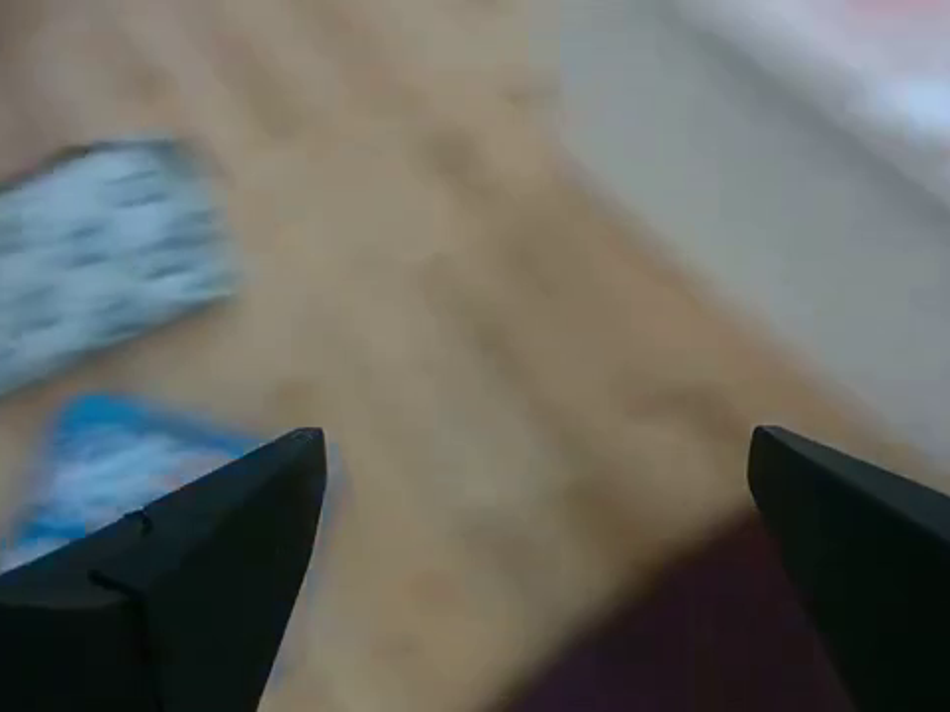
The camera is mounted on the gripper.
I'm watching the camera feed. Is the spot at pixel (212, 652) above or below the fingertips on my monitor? Below.
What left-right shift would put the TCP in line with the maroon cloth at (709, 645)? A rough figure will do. 81 mm to the right.
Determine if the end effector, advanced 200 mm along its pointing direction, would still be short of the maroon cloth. No.
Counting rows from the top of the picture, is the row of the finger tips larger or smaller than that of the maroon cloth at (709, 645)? Smaller.
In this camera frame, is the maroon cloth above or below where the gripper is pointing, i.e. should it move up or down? Down.
